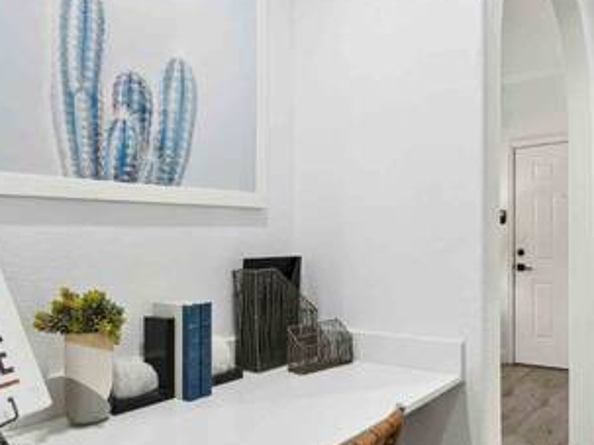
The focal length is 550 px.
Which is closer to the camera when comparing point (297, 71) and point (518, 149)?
point (297, 71)

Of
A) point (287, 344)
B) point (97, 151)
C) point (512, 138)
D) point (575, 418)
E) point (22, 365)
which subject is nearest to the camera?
point (22, 365)

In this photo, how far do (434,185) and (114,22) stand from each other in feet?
3.03

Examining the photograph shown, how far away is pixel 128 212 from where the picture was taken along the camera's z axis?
4.93 ft

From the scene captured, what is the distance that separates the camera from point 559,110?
419cm

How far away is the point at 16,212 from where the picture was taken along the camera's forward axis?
4.36 ft

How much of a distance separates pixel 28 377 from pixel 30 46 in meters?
0.72

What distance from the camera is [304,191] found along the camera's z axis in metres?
1.91

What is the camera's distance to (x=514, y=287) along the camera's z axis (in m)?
4.56

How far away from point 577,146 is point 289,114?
1426 millimetres

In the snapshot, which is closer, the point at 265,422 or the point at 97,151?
the point at 265,422

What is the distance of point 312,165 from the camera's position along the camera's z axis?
189 centimetres

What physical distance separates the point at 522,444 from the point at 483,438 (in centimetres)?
165

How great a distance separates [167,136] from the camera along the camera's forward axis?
1.57 meters

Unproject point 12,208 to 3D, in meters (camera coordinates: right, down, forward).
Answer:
(-0.60, -0.03, 1.32)

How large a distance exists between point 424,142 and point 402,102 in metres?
0.15

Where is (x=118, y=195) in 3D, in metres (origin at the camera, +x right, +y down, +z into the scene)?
(-0.42, -0.07, 1.46)

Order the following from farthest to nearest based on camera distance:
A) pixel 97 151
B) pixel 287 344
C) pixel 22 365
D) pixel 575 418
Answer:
1. pixel 575 418
2. pixel 287 344
3. pixel 97 151
4. pixel 22 365

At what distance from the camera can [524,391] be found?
3710mm

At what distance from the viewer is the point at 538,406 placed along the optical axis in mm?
3359

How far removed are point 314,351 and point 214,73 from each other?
875 millimetres

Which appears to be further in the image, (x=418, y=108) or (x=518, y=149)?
(x=518, y=149)

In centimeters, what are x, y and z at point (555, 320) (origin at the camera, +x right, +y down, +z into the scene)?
(216, 82, 427)
